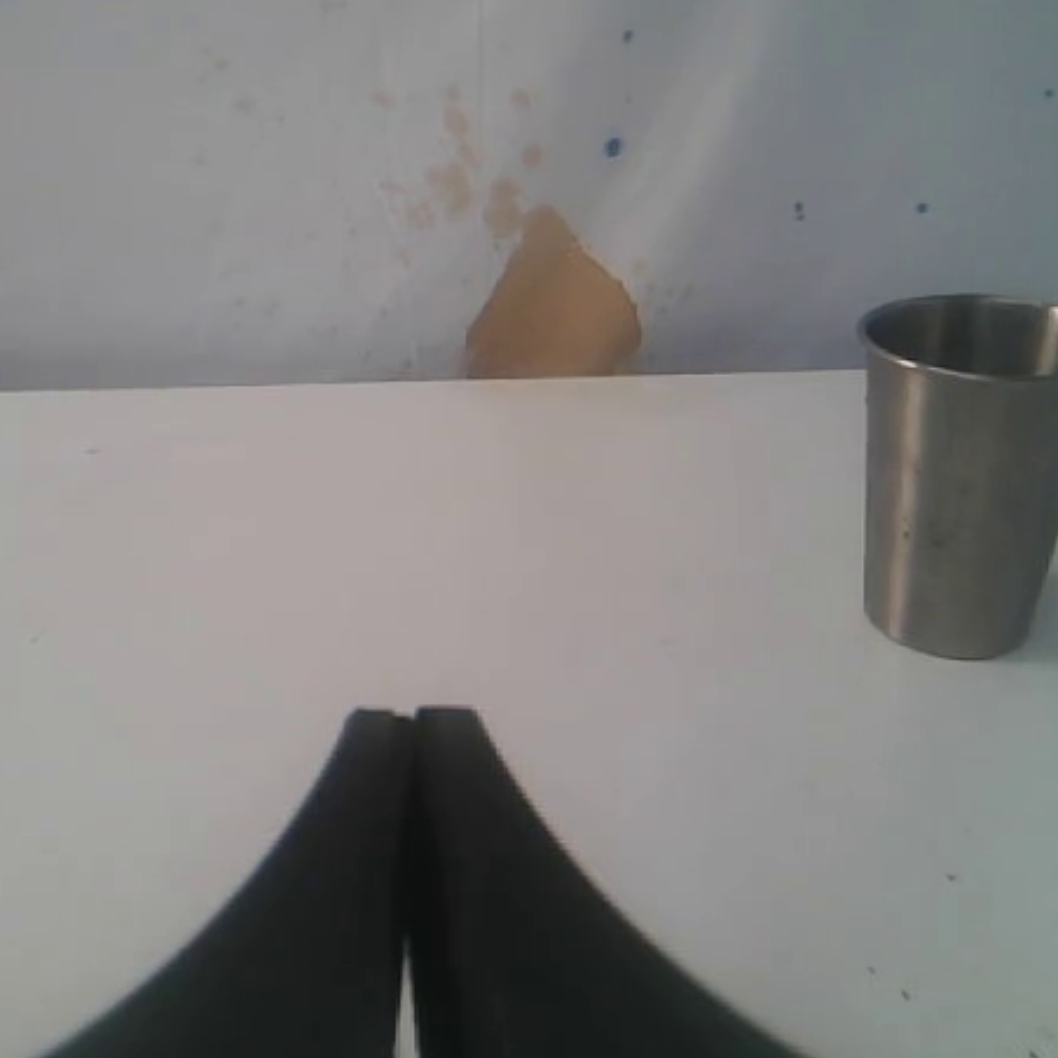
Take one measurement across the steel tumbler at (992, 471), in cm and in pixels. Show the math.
Real span ~ 13.9 cm
Opposite edges: (992, 296), (992, 658)
Apparent span = 658 - 296 = 362 px
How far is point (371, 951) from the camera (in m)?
0.073
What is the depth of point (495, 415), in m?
0.707
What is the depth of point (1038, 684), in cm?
42.5
